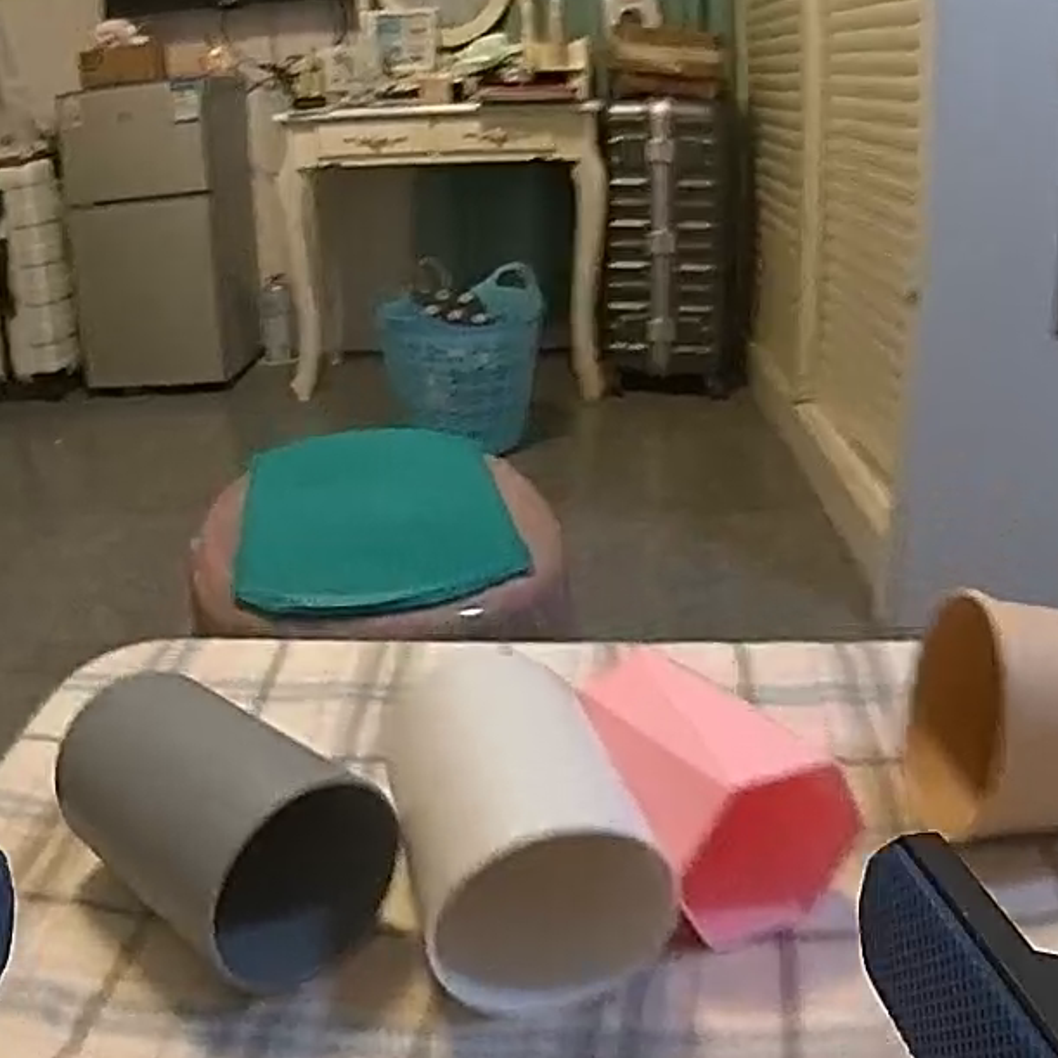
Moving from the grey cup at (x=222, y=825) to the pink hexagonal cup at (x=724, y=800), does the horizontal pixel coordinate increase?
Yes.
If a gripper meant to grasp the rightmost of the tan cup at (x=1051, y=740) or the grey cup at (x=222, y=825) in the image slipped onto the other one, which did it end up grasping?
The grey cup.
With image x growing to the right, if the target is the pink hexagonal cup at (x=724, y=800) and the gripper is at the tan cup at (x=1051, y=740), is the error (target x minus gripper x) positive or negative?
Negative.
